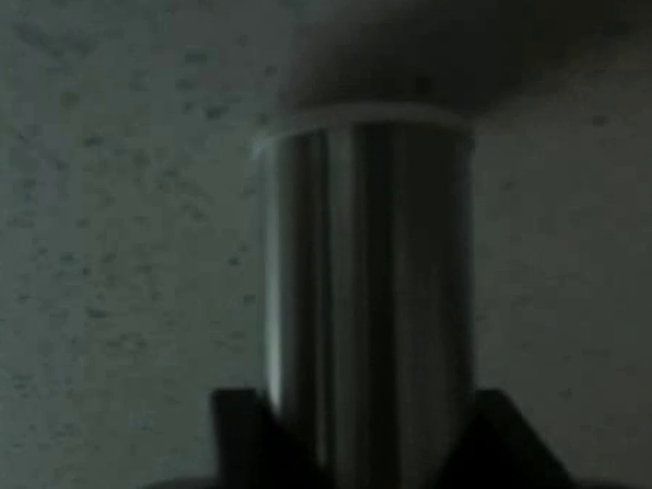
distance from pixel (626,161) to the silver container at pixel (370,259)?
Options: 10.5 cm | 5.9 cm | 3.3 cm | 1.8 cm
5.9 cm
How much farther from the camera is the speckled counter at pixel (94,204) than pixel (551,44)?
2.6 cm
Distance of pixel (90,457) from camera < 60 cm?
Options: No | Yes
Yes
